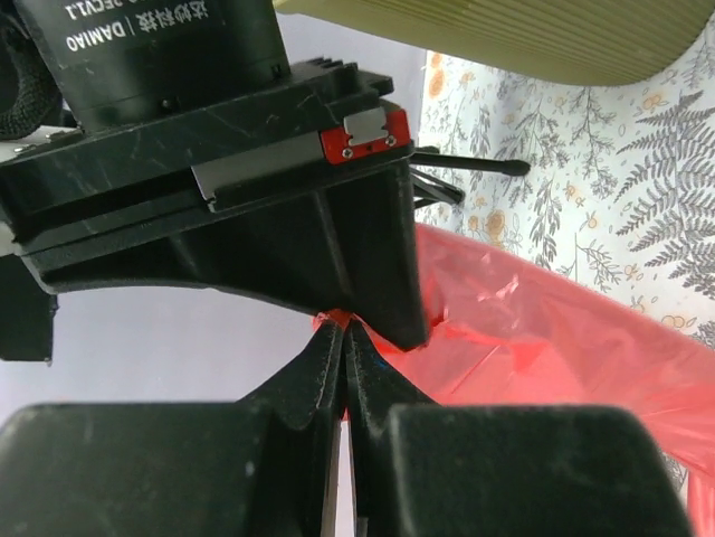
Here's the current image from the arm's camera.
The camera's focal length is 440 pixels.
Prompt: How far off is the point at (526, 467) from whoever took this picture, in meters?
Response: 0.031 m

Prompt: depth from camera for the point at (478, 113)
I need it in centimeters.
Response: 55.2 cm

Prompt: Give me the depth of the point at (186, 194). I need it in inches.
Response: 3.9 in

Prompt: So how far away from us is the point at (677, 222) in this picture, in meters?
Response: 0.335 m

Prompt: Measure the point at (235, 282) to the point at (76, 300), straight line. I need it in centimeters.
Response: 49.0 cm

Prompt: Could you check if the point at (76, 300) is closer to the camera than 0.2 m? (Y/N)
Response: N

